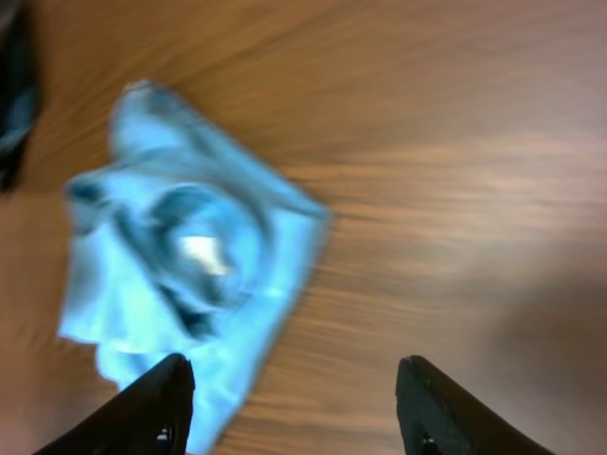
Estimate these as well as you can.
[request] How far must I push the gripper forward so the fingertips line up with the blue cloth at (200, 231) in m? Just the number.
[reply] 0.191
[request] Which direction and how far sideways to align the fingertips with the blue cloth in m? Just the number. Count right as positive.
[reply] -0.067
